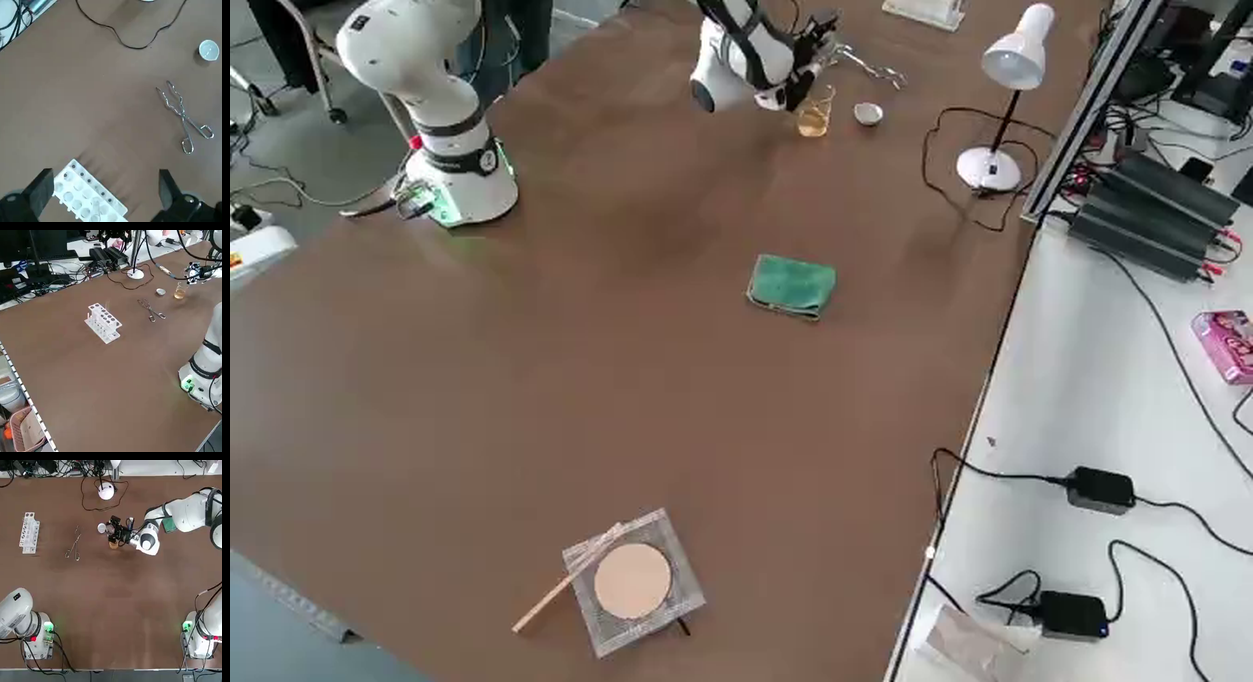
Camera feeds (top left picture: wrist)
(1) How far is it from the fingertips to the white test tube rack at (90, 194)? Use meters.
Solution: 0.312
